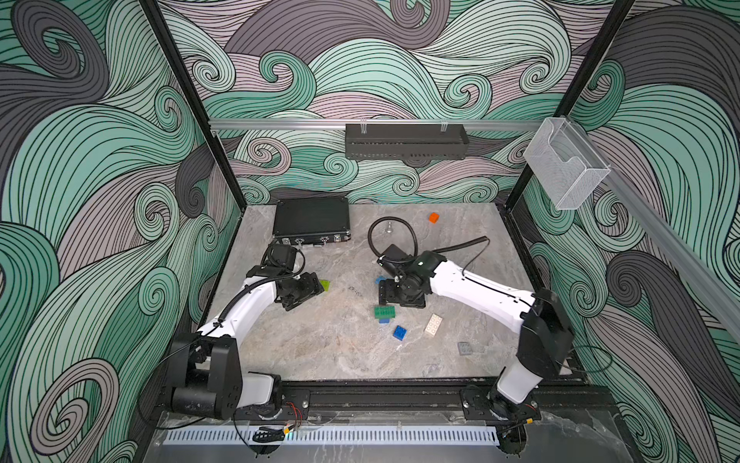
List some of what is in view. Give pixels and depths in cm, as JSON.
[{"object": "white lego brick", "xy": [434, 321], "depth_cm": 88.4}, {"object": "dark green lego brick", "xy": [380, 312], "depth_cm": 86.6}, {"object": "blue lego brick", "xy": [399, 332], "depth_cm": 86.1}, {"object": "white slotted cable duct", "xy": [177, 435], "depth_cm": 70.9}, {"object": "black hard case", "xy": [331, 221], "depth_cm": 110.5}, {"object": "grey lego plate", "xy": [465, 348], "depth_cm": 83.1}]
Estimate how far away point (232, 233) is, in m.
1.195
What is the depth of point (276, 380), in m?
0.663
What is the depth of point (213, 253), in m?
1.046
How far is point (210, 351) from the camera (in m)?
0.450
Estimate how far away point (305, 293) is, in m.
0.776
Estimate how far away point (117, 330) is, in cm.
64.6
